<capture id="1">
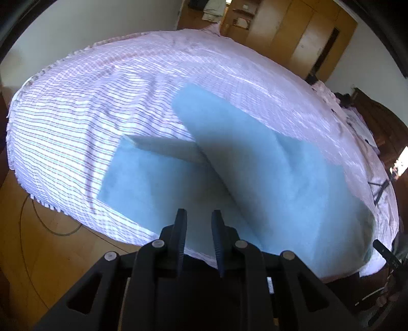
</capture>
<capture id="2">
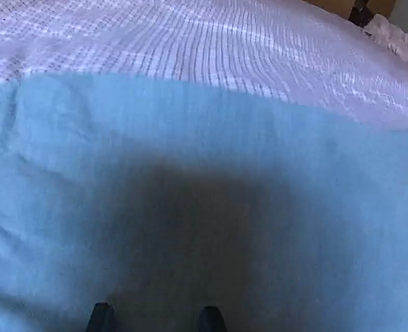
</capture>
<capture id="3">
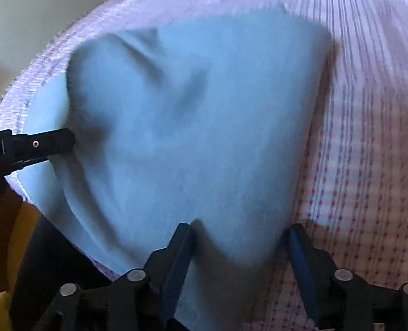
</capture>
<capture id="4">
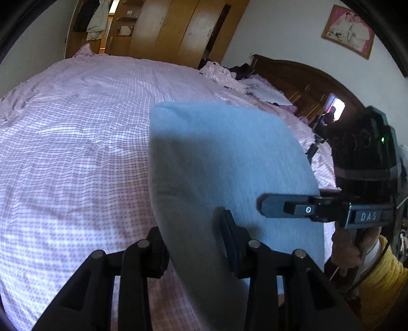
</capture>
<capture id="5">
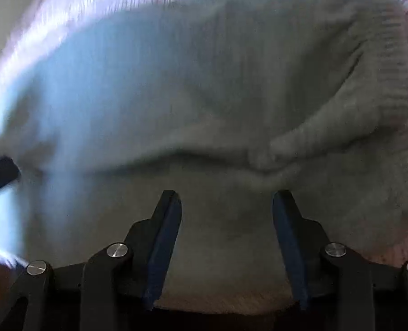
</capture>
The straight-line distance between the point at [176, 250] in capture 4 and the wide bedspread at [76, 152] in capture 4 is 25.4 cm.
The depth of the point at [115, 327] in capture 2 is 9.9 cm.
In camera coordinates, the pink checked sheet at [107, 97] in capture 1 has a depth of 18.4 cm.
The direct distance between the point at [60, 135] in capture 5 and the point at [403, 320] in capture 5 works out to 25.9 cm.
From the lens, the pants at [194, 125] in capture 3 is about 13.1 cm away.
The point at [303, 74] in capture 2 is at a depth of 33.0 cm.
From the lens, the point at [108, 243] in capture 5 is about 17.7 cm away.
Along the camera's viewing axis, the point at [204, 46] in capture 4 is 192.1 cm out.
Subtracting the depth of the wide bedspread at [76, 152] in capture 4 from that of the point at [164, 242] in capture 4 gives -13.3 cm.
